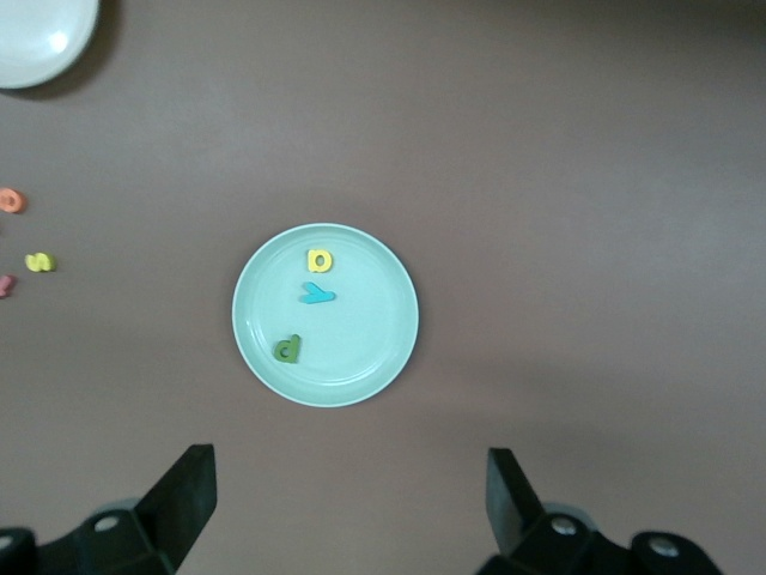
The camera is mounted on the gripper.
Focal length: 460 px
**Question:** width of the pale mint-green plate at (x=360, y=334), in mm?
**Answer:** 199 mm

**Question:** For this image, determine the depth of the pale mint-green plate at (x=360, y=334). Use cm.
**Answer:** 51.7 cm

